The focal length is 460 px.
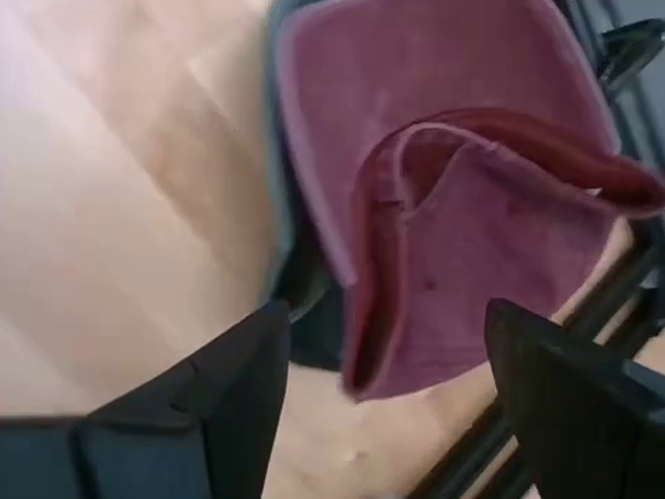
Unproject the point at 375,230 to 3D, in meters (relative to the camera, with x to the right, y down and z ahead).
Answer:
(0.021, -0.009, 0.224)

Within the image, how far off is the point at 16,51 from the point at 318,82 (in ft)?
0.448

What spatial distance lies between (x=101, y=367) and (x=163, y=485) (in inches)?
8.55

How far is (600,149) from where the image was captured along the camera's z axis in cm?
24.3

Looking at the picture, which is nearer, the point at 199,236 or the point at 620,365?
the point at 620,365

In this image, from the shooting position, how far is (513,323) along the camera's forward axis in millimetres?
90

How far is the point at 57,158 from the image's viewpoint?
8.63 inches

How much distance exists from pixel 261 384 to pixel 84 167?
191mm

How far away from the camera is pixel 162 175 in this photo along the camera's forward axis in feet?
0.782

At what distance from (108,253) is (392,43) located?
0.183 meters

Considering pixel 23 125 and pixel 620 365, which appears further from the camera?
pixel 23 125

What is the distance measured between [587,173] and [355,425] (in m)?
0.209

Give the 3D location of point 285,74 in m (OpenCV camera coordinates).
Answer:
(-0.021, -0.080, 0.212)

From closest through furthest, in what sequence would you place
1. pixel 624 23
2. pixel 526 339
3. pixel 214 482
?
1. pixel 214 482
2. pixel 526 339
3. pixel 624 23

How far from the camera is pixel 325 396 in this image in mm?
291

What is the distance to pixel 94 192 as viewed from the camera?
227 millimetres

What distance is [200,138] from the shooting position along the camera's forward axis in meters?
0.244

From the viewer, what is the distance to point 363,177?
0.774 feet

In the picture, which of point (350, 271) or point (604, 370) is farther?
point (350, 271)

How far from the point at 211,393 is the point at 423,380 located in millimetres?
203

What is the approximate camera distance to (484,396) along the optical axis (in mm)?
348

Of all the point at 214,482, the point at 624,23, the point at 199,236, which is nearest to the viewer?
the point at 214,482

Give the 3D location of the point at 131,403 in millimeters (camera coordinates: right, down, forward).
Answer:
(-26, 20, 61)
